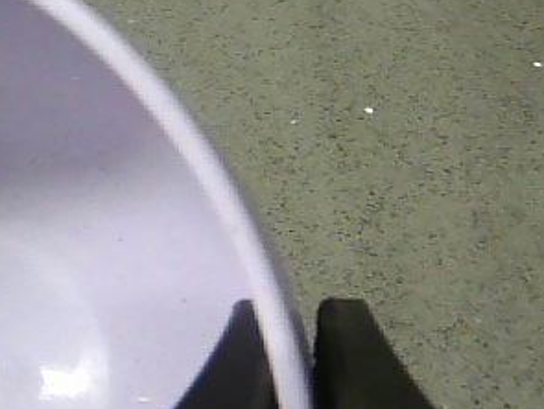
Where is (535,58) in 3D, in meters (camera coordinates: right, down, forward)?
(0.177, -0.098, 0.600)

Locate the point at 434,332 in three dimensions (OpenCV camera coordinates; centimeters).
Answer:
(8.5, 6.7, 48.2)

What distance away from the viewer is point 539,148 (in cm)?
54.9

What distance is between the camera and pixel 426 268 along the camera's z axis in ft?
1.672

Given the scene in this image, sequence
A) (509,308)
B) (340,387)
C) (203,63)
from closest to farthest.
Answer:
(340,387) < (509,308) < (203,63)

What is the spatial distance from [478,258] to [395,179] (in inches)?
3.11

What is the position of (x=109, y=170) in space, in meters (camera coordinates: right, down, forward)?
(-0.026, -0.006, 0.146)

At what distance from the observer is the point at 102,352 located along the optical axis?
0.517 feet

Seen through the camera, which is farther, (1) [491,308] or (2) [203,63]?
(2) [203,63]

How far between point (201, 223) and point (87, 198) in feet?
0.078

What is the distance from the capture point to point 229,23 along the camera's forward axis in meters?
0.698

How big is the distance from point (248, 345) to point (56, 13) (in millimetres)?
51

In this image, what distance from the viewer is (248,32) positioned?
2.247 ft

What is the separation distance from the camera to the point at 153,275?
150 mm

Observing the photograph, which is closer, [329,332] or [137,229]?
[329,332]

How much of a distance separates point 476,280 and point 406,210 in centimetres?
6.5

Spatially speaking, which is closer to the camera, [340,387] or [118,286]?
[340,387]

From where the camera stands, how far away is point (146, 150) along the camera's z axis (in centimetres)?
14.0

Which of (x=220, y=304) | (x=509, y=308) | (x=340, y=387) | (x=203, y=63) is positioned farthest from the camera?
(x=203, y=63)

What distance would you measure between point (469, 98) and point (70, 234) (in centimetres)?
46.8

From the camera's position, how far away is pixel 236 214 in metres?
0.105

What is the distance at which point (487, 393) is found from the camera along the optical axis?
1.488 ft
